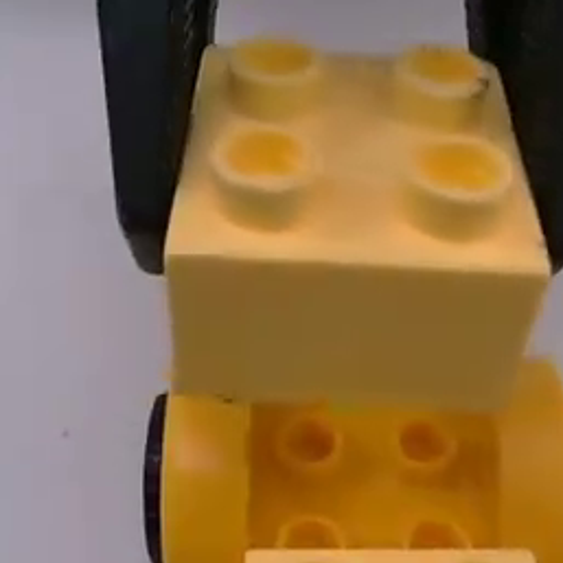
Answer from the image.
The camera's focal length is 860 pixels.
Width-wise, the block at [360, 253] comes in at 3.1 centimetres.
